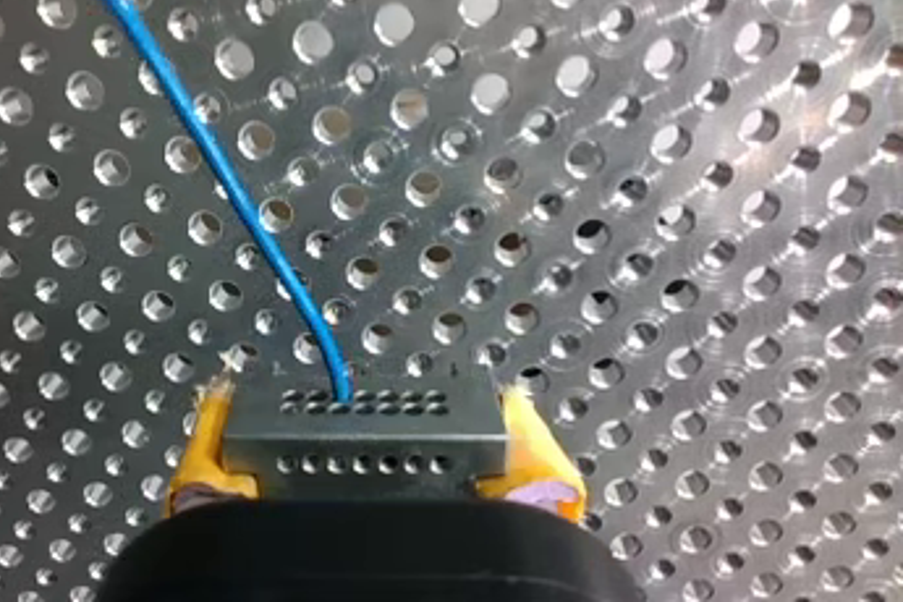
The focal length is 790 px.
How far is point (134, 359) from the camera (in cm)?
23.2
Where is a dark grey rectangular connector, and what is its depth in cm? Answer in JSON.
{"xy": [404, 443], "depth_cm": 11.4}
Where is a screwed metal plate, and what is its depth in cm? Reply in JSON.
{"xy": [569, 163], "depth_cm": 19.7}
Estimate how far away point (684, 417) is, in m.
0.223
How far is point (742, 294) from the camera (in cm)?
20.5
